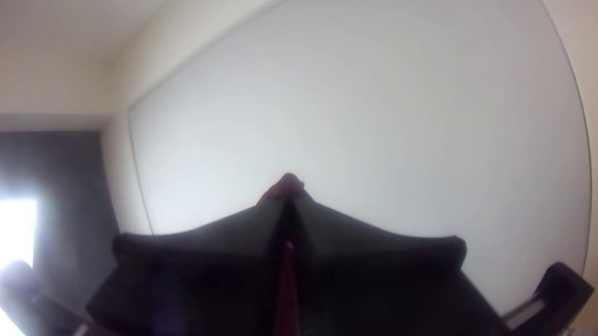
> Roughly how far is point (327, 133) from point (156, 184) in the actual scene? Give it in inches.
34.7 inches.
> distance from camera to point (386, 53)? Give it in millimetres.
568 millimetres.
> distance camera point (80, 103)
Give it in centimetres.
99.0 centimetres.
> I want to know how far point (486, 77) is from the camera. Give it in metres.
0.466 metres.
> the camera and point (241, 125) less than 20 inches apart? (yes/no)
No.
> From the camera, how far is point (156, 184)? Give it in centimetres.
107.0 centimetres.
